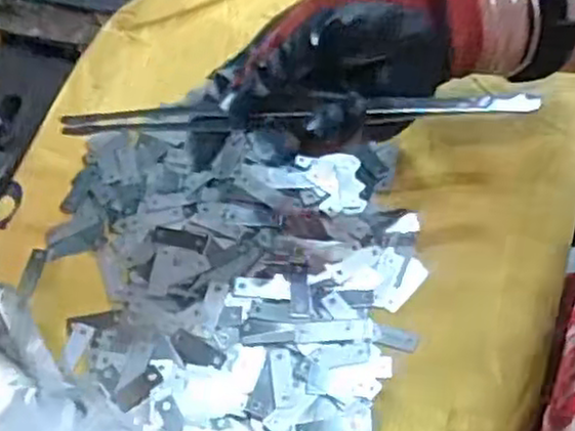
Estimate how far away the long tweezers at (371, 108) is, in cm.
39.3
